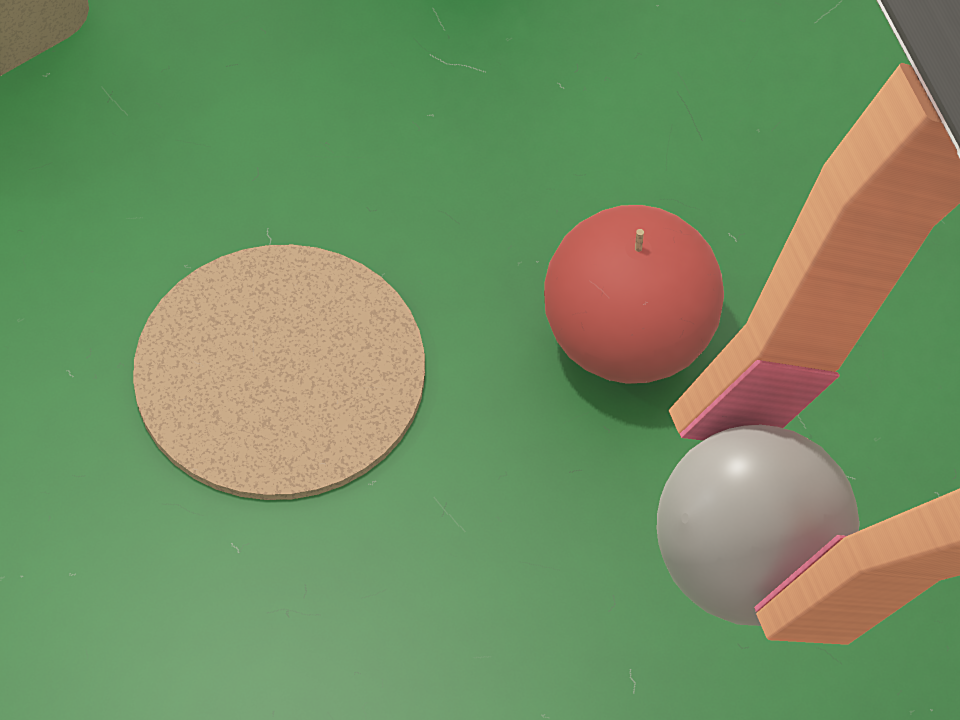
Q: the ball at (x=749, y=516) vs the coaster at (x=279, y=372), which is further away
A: the coaster
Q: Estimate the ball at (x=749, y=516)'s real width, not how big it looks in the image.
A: approx. 3.9 cm
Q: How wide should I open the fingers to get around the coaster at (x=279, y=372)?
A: approx. 10.2 cm
